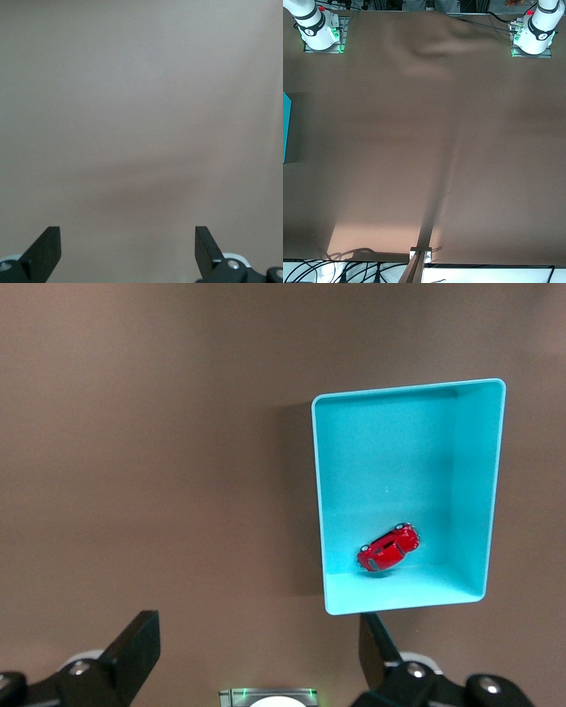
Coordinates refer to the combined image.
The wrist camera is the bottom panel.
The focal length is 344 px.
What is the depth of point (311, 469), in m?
0.547
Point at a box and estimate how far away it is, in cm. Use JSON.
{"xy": [474, 486], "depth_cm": 51.0}
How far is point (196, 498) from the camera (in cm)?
55.7
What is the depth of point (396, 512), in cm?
56.8
